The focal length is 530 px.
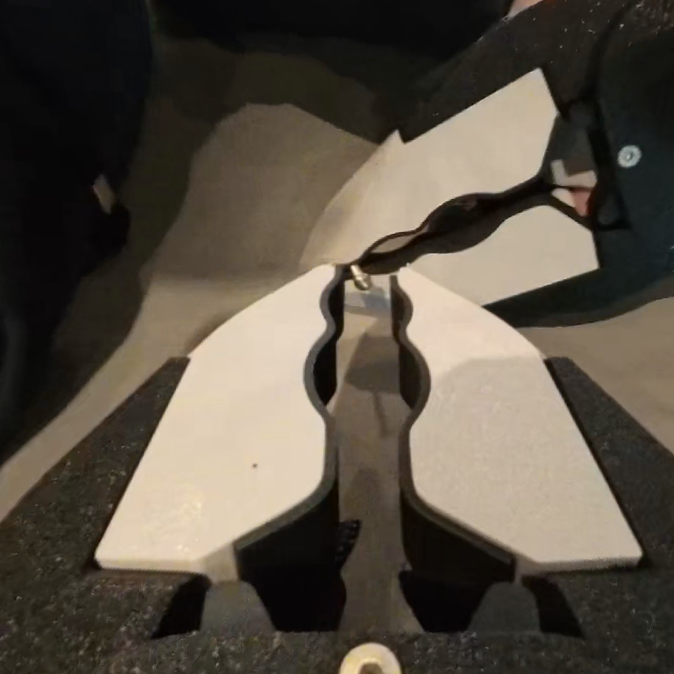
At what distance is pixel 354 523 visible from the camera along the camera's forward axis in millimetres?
166

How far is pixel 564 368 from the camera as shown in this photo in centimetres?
8.9

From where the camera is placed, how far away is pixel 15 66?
0.168 meters

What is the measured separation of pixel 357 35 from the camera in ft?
0.853

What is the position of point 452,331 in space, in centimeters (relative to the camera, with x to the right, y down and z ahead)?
(2.3, -0.2, 10.0)

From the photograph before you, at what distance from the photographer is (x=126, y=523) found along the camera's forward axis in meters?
0.070

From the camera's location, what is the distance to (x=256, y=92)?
267 millimetres

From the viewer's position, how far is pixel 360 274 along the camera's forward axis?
0.541 ft

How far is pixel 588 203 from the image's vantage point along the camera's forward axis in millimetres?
155

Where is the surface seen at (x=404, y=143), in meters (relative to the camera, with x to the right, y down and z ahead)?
(0.020, -0.055, 0.146)

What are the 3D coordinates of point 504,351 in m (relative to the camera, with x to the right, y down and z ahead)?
(0.031, 0.002, 0.094)

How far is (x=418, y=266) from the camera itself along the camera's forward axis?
16.2cm

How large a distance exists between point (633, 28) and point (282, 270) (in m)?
0.140
